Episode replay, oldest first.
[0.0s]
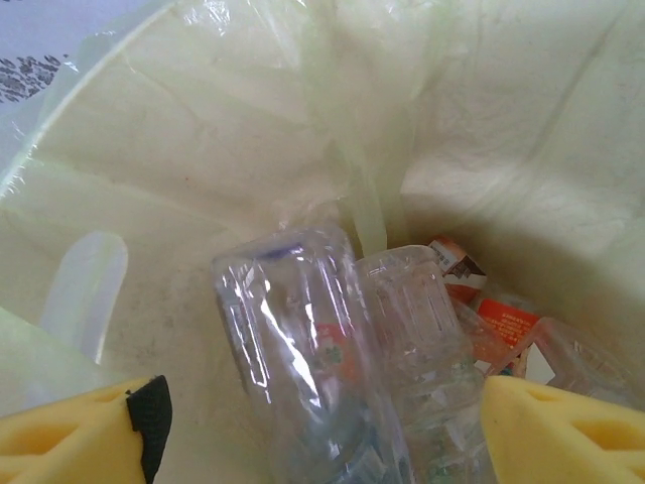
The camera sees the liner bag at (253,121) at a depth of 16 cm.
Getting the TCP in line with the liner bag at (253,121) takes 3 cm to the left and 5 cm up.
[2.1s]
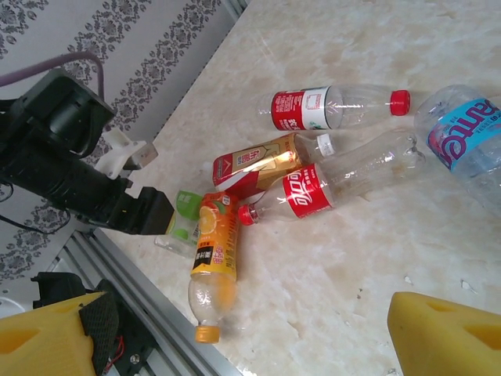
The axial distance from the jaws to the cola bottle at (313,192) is 27 cm.
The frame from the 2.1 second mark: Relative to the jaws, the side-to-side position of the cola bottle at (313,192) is 8 cm to the right.
